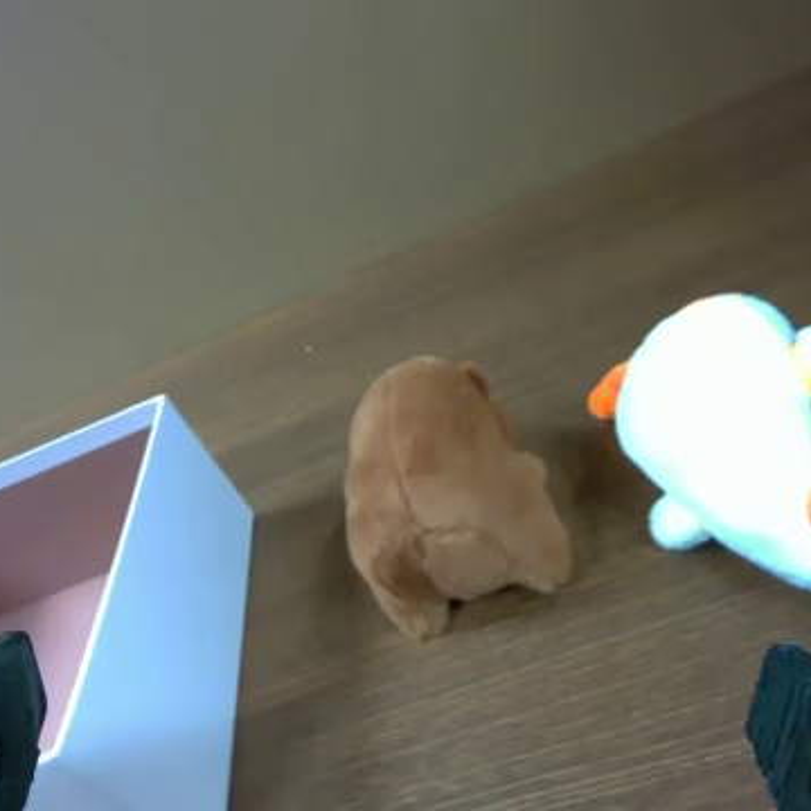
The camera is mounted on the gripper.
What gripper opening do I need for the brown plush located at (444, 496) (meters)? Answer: 0.081 meters
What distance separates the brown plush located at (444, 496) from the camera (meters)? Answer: 0.260 meters
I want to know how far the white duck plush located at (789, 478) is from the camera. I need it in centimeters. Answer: 23.8 centimeters
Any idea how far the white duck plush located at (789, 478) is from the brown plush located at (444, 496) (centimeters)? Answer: 11.4 centimeters
